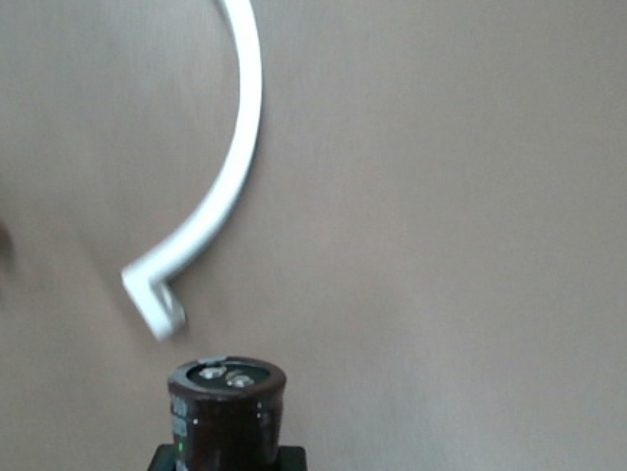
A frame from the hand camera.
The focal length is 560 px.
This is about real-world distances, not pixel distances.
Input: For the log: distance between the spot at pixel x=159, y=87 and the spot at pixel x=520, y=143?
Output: 14.3 centimeters
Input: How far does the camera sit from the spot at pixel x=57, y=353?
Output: 21.8 centimeters
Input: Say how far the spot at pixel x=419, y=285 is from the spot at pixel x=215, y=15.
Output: 13.2 centimeters
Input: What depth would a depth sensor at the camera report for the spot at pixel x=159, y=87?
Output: 21.3 centimeters
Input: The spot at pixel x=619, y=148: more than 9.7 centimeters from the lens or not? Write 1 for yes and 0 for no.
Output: 1
